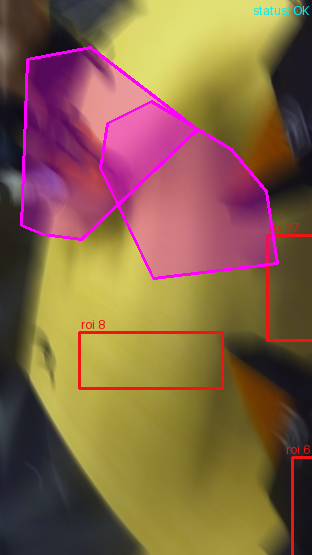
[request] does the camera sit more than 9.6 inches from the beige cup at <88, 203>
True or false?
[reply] true
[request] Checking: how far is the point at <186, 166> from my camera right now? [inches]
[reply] approximately 11.5 inches
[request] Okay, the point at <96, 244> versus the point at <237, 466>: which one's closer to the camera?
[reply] the point at <237, 466>
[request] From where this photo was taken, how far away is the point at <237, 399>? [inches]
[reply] approximately 8.2 inches
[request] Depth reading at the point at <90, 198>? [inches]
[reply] approximately 13.4 inches
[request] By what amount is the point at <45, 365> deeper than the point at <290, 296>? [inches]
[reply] approximately 12.6 inches
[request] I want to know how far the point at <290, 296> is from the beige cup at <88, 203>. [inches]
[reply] approximately 11.8 inches
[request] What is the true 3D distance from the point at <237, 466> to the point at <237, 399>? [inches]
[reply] approximately 2.6 inches
